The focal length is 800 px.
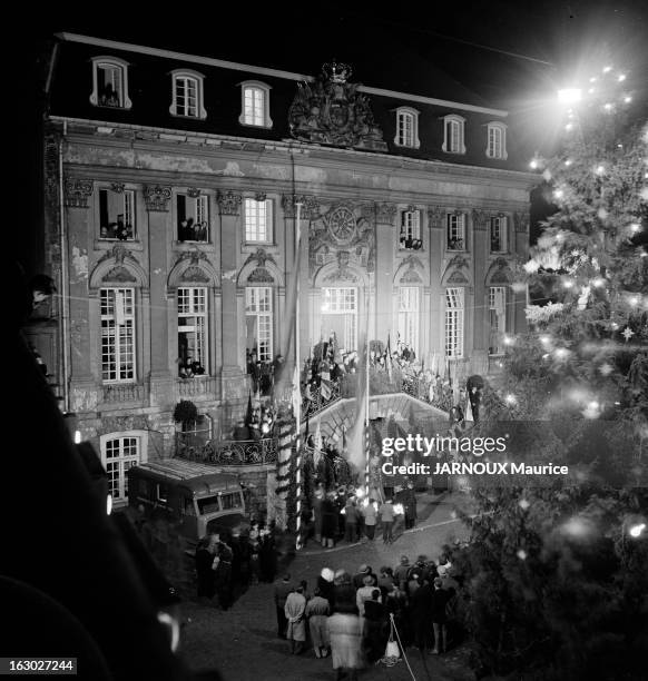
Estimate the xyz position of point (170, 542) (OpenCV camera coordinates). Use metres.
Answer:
(-4.02, 5.30, 21.02)

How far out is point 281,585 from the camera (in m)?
15.6

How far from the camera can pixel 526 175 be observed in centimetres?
3666

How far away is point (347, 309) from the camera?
3253cm

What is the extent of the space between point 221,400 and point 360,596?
14636mm

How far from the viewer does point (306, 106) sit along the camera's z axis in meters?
30.0

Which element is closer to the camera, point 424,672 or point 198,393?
point 424,672

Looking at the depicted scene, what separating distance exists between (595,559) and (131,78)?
839 inches

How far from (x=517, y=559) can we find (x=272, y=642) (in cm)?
579

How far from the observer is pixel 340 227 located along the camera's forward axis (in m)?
31.8

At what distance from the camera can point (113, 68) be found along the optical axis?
25703mm

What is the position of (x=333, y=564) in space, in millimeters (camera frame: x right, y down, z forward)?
(239, 5657, 20203)

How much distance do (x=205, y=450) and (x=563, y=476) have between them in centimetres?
1548

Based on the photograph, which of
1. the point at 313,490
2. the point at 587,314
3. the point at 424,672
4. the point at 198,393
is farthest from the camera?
the point at 198,393

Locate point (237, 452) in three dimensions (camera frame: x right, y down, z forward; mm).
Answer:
(-2694, 3493, 25016)

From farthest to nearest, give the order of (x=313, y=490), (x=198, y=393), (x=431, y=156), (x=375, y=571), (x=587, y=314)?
(x=431, y=156) → (x=198, y=393) → (x=313, y=490) → (x=375, y=571) → (x=587, y=314)

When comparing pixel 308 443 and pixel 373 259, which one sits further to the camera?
pixel 373 259

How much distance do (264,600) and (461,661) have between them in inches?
201

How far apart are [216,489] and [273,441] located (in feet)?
14.0

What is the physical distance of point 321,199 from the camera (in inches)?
1229

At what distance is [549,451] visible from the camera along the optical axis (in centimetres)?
1192

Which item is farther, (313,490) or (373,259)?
(373,259)

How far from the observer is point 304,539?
2188 centimetres
